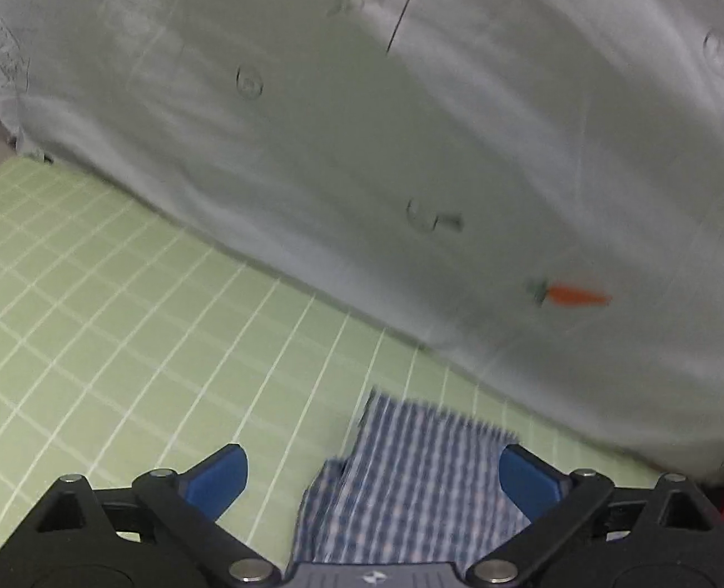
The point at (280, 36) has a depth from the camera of 259 mm.
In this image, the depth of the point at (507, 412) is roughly 399 mm.
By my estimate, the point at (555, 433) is 409 mm from the camera.
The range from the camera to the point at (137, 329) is 293 mm.
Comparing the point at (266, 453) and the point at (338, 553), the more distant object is the point at (266, 453).
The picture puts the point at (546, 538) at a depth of 62 mm.
